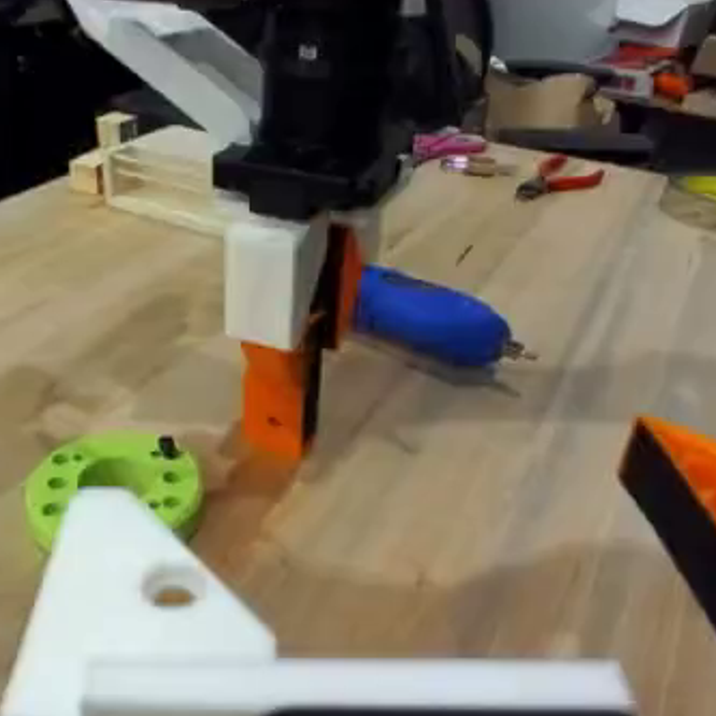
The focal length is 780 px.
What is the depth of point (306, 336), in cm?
39.7
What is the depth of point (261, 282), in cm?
35.4
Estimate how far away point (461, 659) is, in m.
0.34
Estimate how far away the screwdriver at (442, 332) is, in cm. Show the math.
Real span ~ 4.5 cm
Opposite edges: (434, 357), (456, 292)
Span in the image = sqrt((456 - 434)**2 + (357 - 292)**2) = 69 px
Distance = focal length * real span / span in the image = 780 * 4.5 / 69 = 50.9 cm
